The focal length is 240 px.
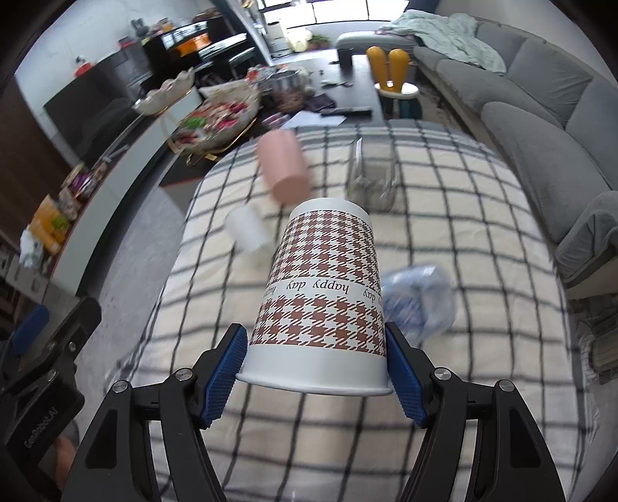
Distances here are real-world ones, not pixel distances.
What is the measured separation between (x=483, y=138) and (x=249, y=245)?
44.42 inches

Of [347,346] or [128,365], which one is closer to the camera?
[347,346]

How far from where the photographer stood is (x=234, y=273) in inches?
11.58

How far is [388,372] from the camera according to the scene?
0.305 ft

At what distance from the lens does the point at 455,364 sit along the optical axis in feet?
0.645

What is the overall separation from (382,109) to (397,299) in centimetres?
68.8

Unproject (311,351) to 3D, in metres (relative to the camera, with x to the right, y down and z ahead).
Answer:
(0.000, 0.030, 0.080)

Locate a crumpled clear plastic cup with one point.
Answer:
(419, 295)

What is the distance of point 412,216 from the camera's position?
0.950ft

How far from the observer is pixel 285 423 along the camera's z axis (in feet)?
0.656

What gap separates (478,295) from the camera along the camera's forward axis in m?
0.223

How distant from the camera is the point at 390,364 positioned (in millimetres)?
93

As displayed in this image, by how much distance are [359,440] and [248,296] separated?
203 millimetres

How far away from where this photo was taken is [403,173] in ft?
1.073

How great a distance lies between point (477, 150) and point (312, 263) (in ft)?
1.447

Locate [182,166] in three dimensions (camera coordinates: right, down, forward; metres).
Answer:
(-0.423, -0.322, 0.640)

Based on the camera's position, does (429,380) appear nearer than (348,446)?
Yes

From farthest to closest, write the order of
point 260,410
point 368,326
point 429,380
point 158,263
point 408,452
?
1. point 158,263
2. point 260,410
3. point 408,452
4. point 368,326
5. point 429,380
